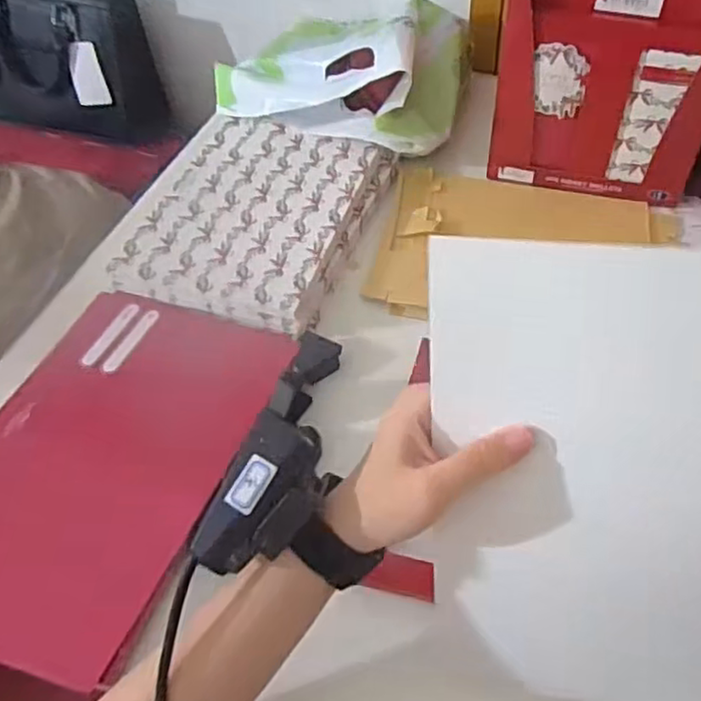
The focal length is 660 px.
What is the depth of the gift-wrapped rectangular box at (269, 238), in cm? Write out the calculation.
Edges: (108, 283), (397, 159)
Actual size ≈ 30.3 cm
Apparent size = √((397 - 108)² + (283 - 159)²) = 314 px
Distance = focal length × actual size / apparent size = 660 × 30.3 / 314 = 63.7 cm
